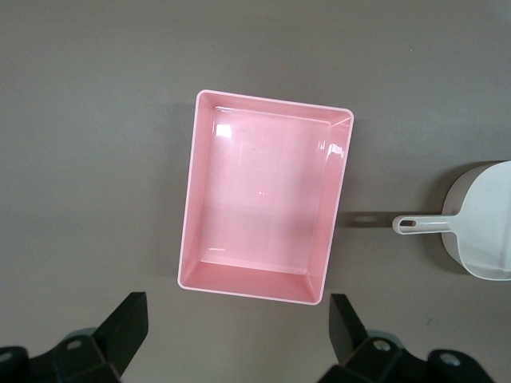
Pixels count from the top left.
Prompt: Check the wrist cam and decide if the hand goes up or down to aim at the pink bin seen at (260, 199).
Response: Up

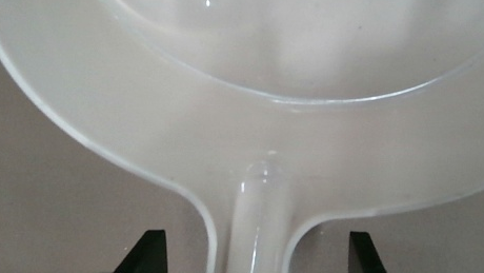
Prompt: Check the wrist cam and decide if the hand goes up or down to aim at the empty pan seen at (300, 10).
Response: Up

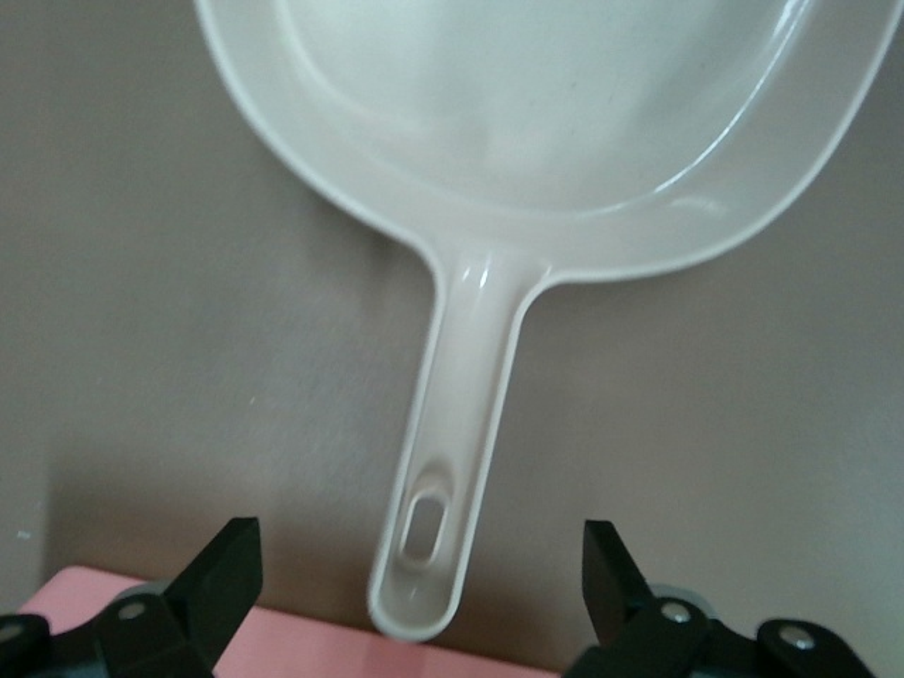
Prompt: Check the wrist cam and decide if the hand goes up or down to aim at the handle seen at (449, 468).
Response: Up

